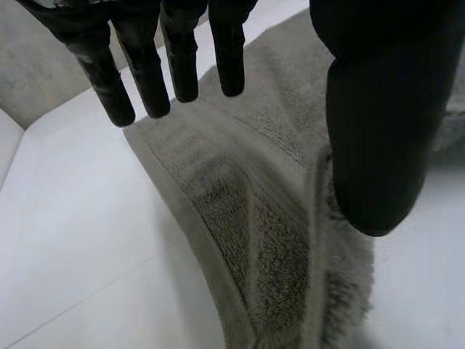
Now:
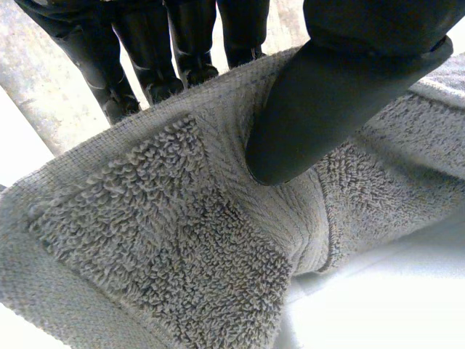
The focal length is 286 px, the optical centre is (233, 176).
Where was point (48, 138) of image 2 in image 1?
[4, 103]
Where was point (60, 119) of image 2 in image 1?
[12, 81]
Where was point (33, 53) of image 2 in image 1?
out of view
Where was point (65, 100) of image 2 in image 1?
[12, 59]
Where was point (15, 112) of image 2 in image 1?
out of view
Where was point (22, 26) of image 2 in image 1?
out of view
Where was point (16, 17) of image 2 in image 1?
out of view
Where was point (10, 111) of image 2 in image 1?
out of view
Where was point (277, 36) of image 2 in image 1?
out of view
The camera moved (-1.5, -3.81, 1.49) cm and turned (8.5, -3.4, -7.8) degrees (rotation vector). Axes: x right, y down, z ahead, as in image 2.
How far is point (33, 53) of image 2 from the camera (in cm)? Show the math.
In image 1: out of view, so can't triangulate
Estimated depth ≈ 54.1 cm
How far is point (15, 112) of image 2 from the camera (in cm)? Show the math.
In image 1: out of view, so can't triangulate
Estimated depth ≈ 55.3 cm
